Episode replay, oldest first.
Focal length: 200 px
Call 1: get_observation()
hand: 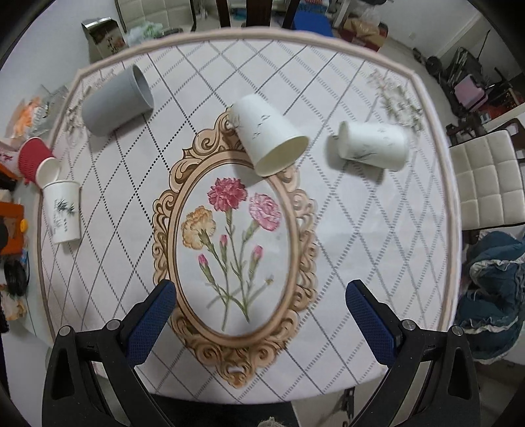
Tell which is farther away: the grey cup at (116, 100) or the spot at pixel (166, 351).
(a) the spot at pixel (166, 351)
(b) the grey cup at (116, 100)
(a) the spot at pixel (166, 351)
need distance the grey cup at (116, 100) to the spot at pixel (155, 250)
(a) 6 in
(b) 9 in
(b) 9 in
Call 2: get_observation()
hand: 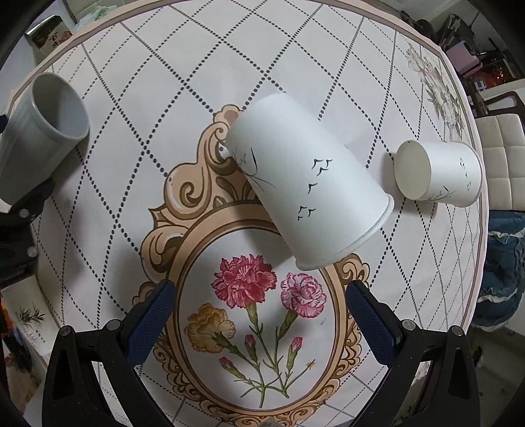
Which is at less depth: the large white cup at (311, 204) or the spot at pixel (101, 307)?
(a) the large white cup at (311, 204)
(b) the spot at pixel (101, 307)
(a) the large white cup at (311, 204)
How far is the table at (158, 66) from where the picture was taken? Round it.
5 in
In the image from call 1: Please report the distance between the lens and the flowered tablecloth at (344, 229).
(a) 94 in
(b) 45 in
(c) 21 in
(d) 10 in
(d) 10 in
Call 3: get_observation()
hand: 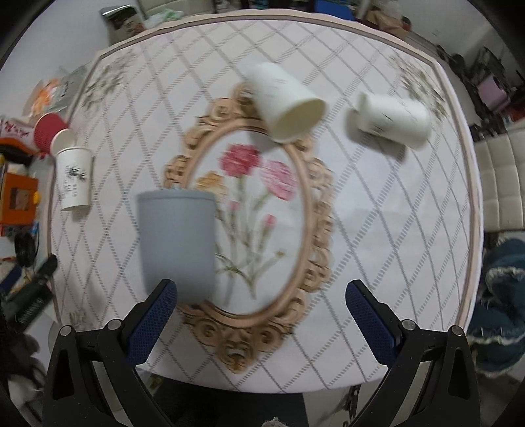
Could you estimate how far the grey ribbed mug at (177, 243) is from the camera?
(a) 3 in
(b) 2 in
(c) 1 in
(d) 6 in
(d) 6 in
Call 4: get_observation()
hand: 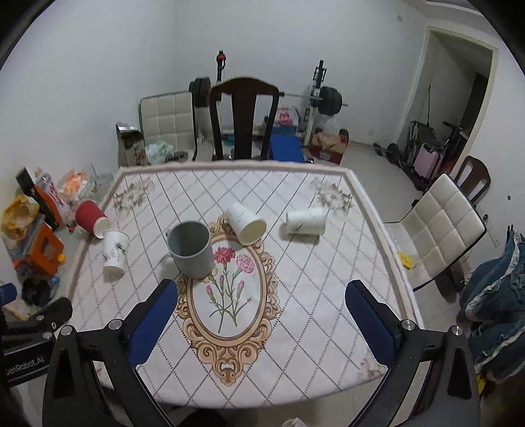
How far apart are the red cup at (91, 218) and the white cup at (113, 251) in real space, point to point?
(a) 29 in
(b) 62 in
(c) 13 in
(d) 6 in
(d) 6 in
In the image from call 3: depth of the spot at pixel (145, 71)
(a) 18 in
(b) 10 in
(b) 10 in
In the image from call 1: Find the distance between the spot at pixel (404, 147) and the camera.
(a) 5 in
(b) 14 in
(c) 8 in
(c) 8 in
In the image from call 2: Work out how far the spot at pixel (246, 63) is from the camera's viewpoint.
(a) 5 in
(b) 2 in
(a) 5 in
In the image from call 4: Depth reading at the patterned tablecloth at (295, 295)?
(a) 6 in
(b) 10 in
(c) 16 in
(c) 16 in
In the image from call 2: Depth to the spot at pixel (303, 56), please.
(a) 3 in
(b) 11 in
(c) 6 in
(c) 6 in
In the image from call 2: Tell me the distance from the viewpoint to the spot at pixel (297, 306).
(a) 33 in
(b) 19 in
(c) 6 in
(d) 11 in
(c) 6 in
